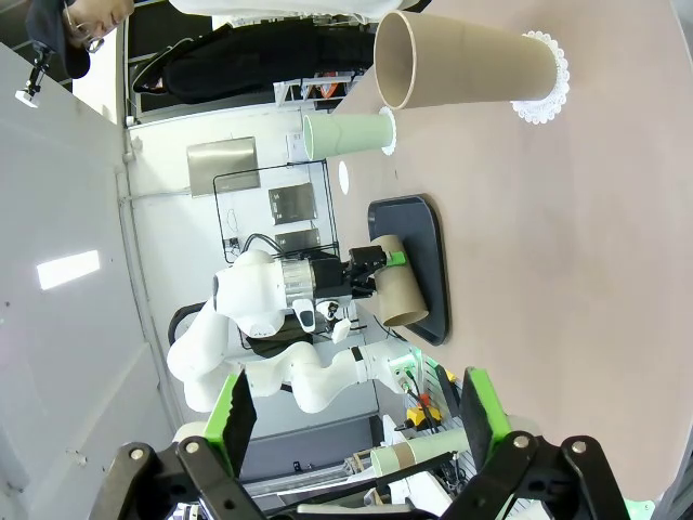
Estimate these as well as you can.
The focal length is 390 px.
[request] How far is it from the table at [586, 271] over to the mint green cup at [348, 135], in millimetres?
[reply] 487 mm.
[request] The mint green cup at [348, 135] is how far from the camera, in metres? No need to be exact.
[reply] 0.68 m.
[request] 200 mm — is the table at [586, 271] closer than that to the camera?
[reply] No.
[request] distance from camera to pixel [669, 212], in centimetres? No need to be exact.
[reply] 22 cm.
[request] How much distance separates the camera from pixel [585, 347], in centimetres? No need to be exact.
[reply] 34 cm.
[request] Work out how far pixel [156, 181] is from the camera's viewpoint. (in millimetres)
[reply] 4162 mm.
